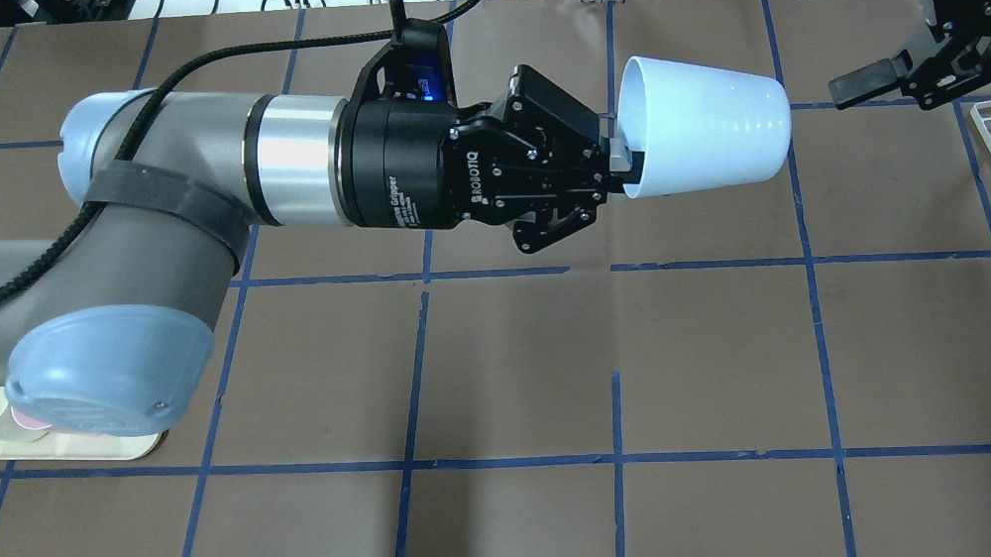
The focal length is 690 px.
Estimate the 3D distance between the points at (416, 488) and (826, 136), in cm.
69.4
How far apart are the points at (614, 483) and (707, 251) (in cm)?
31.2
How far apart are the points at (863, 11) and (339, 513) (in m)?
0.990
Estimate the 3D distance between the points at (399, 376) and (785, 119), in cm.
61.2
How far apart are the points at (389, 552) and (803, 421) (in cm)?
48.4
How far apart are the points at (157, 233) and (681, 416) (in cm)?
58.5
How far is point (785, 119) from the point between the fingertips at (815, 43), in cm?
6.3
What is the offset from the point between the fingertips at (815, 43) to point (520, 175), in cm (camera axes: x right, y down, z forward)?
-17.0, 7.9, -1.0
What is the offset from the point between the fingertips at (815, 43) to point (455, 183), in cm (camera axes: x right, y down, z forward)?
-20.9, 8.2, -0.1
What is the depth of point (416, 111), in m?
0.383
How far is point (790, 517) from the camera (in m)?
0.748
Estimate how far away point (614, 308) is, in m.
0.864
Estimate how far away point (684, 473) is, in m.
0.775
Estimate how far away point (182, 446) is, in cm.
82.2
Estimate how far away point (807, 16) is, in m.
1.036
